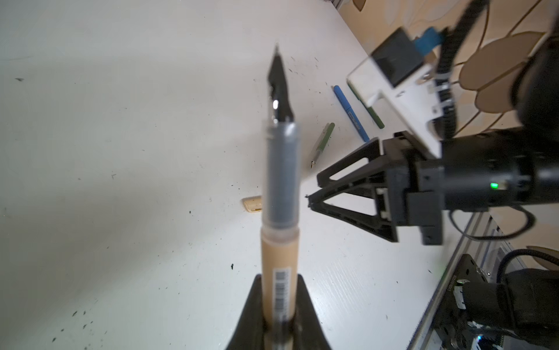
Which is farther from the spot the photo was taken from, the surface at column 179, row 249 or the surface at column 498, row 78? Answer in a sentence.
In terms of distance to the camera, between the surface at column 179, row 249 and the surface at column 498, row 78 the larger belongs to the surface at column 498, row 78.
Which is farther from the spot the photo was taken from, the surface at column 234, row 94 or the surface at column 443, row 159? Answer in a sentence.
In terms of distance to the camera, between the surface at column 234, row 94 and the surface at column 443, row 159 the larger belongs to the surface at column 234, row 94.
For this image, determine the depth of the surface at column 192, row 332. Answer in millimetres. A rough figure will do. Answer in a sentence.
In camera coordinates, the surface at column 192, row 332 has a depth of 201mm.
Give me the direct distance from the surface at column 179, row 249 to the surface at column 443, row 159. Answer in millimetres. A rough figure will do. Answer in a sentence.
The estimated distance from the surface at column 443, row 159 to the surface at column 179, row 249 is 268mm.
